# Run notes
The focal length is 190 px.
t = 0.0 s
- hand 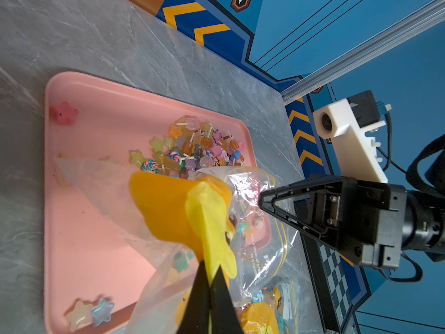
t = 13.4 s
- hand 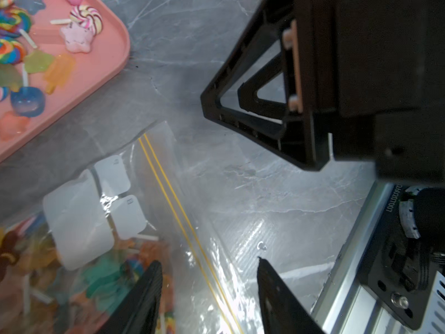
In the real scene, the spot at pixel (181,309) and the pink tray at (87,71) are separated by 19.8 cm, point to point.
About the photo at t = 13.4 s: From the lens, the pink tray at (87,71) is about 15.3 cm away.
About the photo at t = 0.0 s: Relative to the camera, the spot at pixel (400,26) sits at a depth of 55.9 cm.
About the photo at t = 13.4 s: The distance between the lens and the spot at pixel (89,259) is 11.2 cm.
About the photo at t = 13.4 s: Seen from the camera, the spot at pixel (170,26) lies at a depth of 18.9 cm.
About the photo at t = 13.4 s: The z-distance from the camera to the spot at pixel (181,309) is 14.2 cm.
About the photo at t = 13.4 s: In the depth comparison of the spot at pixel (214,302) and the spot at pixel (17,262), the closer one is the spot at pixel (17,262).
